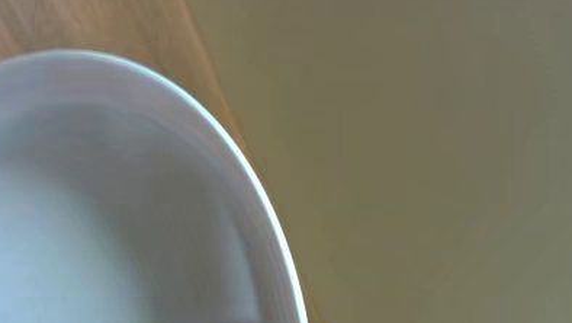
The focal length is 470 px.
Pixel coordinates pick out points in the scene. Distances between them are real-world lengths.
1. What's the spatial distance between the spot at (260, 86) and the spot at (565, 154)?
0.346 m
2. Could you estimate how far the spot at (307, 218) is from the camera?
0.627 m
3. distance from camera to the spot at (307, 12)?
0.522 m
